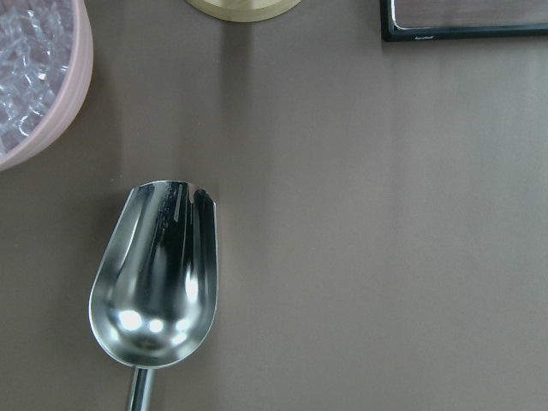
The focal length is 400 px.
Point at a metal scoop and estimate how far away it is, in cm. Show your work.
Location: (152, 299)
Edges: (132, 366), (192, 184)
Apparent span = √((192 - 132)² + (366 - 184)²) = 192 px
Real span ≈ 15.1 cm
Distance = focal length × real span / apparent span = 400 × 15.1 / 192 = 31.5 cm
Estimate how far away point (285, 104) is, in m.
0.348
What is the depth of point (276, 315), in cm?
35.3
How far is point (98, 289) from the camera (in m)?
0.310
